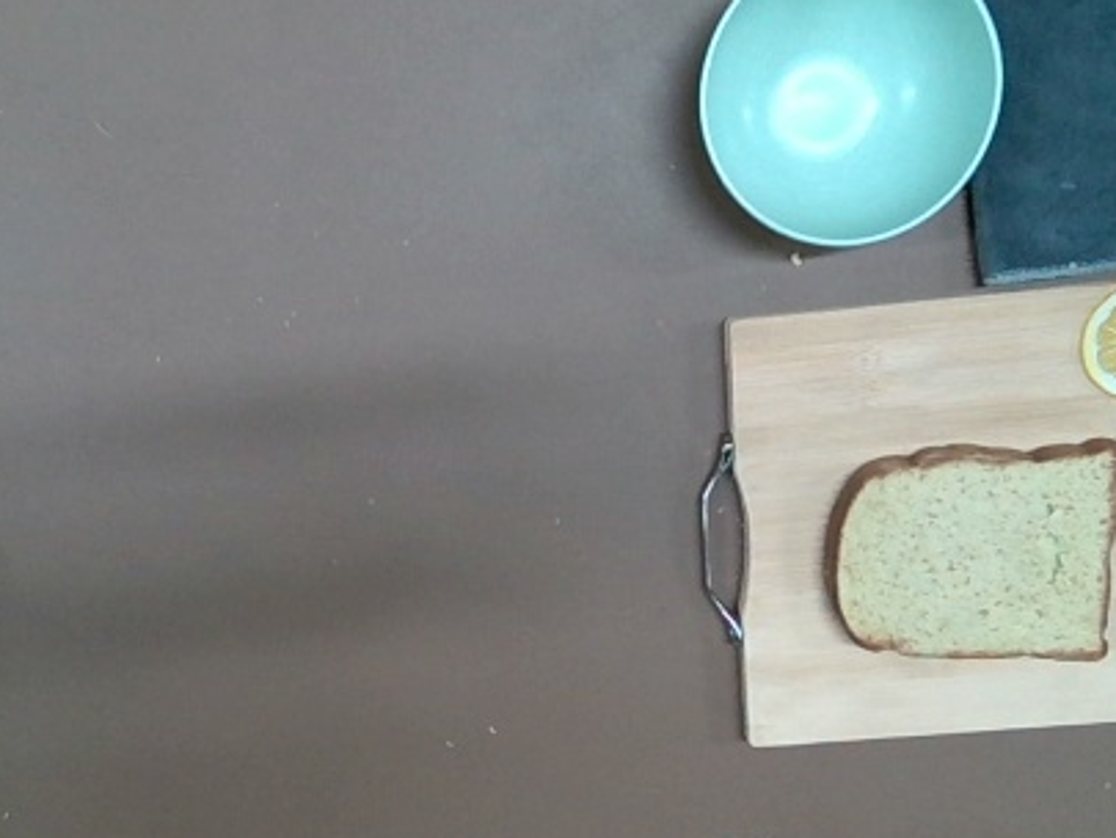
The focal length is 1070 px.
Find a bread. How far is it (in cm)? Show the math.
Position in the image: (968, 552)
Opposite edges: (830, 544), (1109, 550)
Span in the image = √((1109 − 830)² + (550 − 544)²) = 279 px
Actual span ≈ 14.4 cm
Depth = focal length × actual span ÷ span in the image = 1070 × 14.4 ÷ 279 = 55.2 cm
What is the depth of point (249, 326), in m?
0.560
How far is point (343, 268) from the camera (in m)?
0.551
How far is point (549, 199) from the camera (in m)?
0.539
